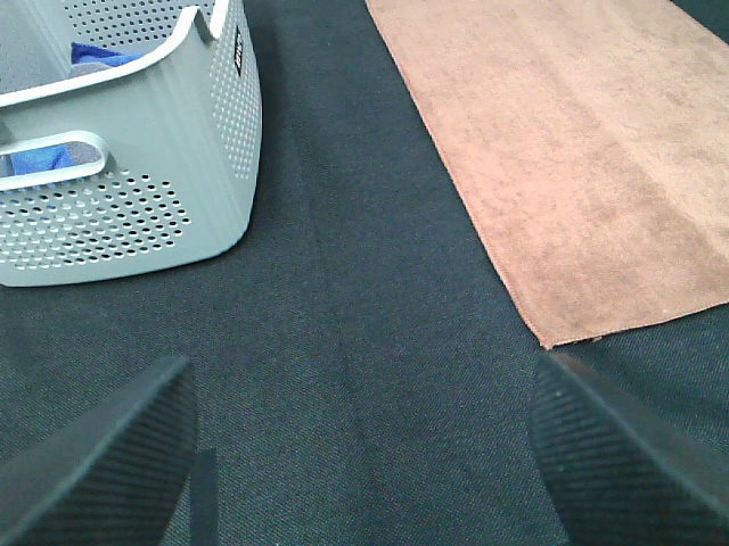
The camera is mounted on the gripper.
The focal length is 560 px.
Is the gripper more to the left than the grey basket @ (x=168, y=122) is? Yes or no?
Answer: No.
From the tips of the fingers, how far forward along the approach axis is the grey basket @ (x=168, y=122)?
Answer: ~10.6 in.
